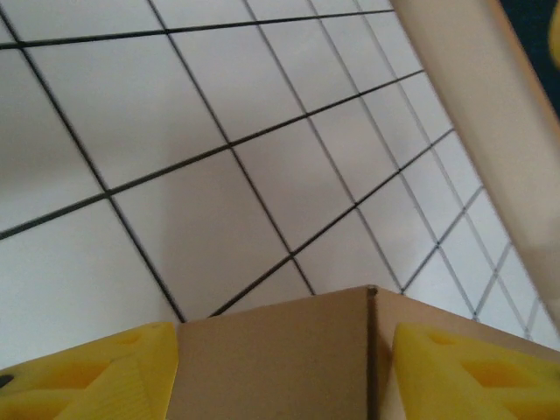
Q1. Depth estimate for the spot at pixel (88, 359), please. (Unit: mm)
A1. From the lens, the spot at pixel (88, 359) is about 71 mm away.

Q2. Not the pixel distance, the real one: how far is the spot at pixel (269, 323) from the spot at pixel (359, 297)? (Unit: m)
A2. The distance separating the spot at pixel (269, 323) and the spot at pixel (359, 297) is roughly 0.040 m.

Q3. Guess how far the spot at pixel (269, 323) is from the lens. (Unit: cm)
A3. The spot at pixel (269, 323) lies at roughly 12.7 cm from the camera.

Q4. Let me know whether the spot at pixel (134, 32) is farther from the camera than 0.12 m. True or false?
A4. true

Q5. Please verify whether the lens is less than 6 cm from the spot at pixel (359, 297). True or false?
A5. false

